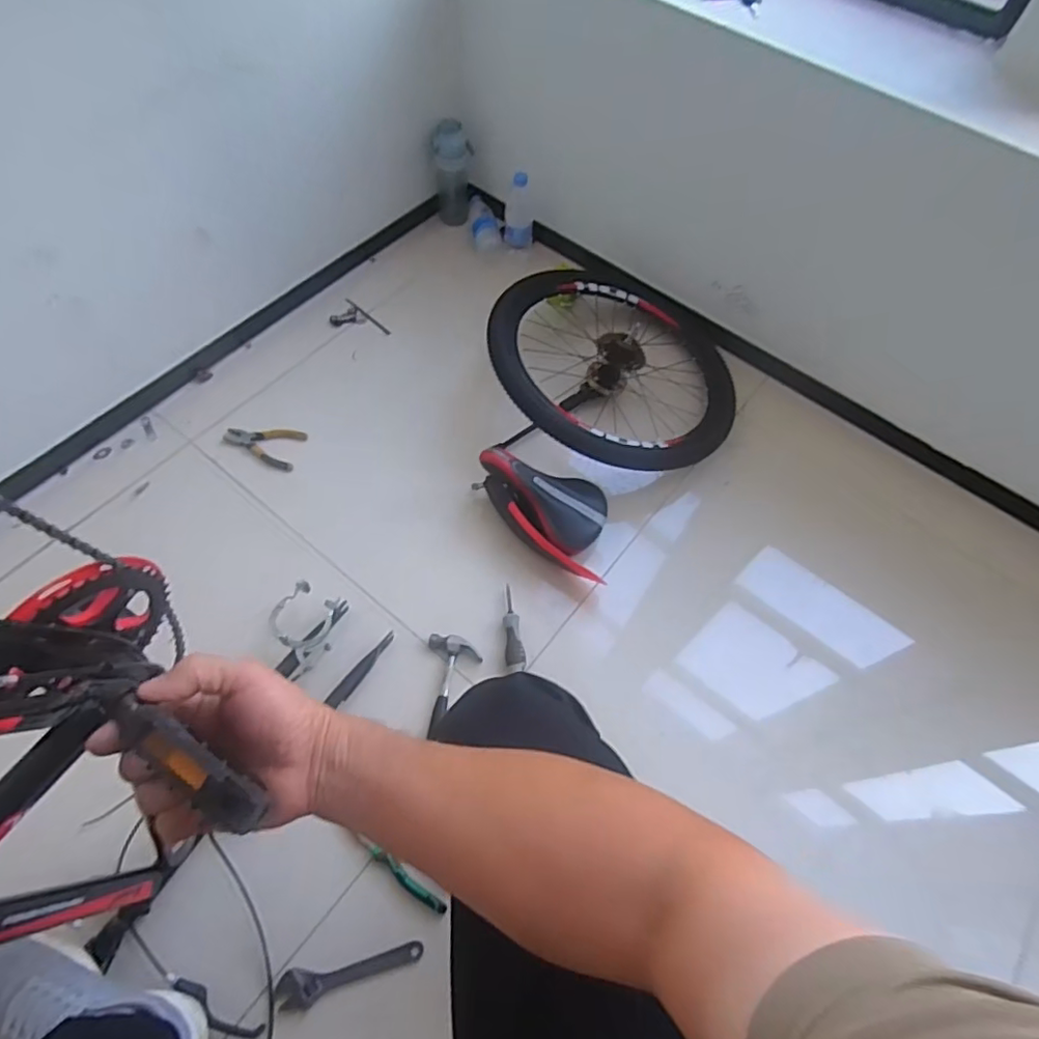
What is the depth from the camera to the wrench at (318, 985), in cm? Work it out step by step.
Edge pixels: (274, 992), (420, 959)
Actual size parallel to the image plane ≈ 20.4 cm
Size in pixels = √((420 − 274)² + (992 − 959)²) = 150 px
Focal length ≈ 610 px
Depth = focal length × actual size ÷ size in pixels = 610 × 20.4 ÷ 150 = 83.0 cm
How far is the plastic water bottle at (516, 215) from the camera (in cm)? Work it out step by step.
Edge pixels: (520, 171), (517, 249)
Actual size parallel to the image plane ≈ 17.8 cm
Size in pixels = √((520 − 517)² + (249 − 171)²) = 78 px
Depth = focal length × actual size ÷ size in pixels = 610 × 17.8 ÷ 78 = 139.2 cm
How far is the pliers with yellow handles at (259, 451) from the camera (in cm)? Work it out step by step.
Edge pixels: (223, 434), (293, 469)
Actual size parallel to the image plane ≈ 15.2 cm
Size in pixels = √((293 − 223)² + (469 − 434)²) = 78 px
Depth = focal length × actual size ÷ size in pixels = 610 × 15.2 ÷ 78 = 118.9 cm
